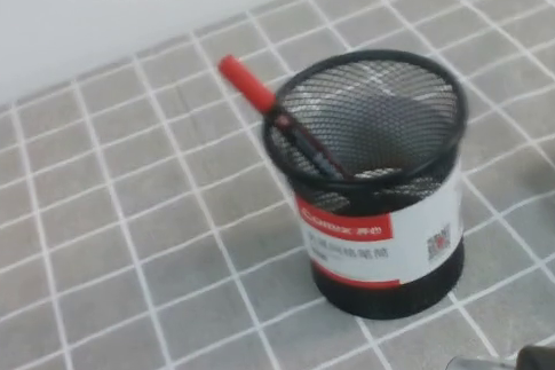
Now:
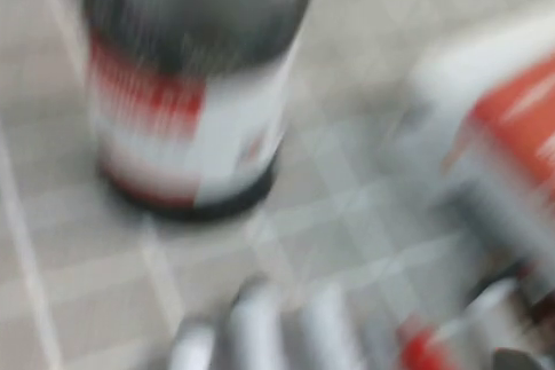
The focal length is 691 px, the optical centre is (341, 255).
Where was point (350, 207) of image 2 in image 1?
[538, 276]
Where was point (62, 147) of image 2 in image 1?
[281, 271]
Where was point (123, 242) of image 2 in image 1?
[343, 345]
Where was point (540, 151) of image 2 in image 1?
out of view
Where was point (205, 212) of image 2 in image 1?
[407, 309]
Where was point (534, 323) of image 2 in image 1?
out of view
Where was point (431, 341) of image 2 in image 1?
out of view
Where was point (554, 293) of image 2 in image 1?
out of view
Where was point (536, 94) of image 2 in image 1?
out of view
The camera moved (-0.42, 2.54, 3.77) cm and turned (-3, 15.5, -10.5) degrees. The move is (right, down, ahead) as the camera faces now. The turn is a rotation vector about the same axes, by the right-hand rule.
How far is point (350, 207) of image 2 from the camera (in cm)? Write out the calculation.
Same point in image 1: (538, 276)
Lens distortion: small
With the camera's turn undone = (538, 276) rotated by (3, -15.5, 10.5) degrees = (343, 257)
Shift in y = 257 - 207 = 50 px
Pixels from centre = 257 - 255 = 2 px
Depth = (focal length * move down - pixels from centre * move ahead) / shift = (691 * 2.54 - 2 * 3.77) / 50 = (1755.14 - 7.54) / 50 = 1747.6 / 50 = 35.0 cm
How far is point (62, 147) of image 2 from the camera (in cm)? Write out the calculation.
Same point in image 1: (281, 271)
Lens distortion: small
With the camera's turn undone = (281, 271) rotated by (3, -15.5, 10.5) degrees = (85, 205)
Shift in y = 205 - 147 = 58 px
Pixels from centre = 205 - 255 = -50 px
Depth = (focal length * move down - pixels from centre * move ahead) / shift = (691 * 2.54 - (-50) * 3.77) / 58 = (1755.14 - (-188.5)) / 58 = 1943.64 / 58 = 33.5 cm
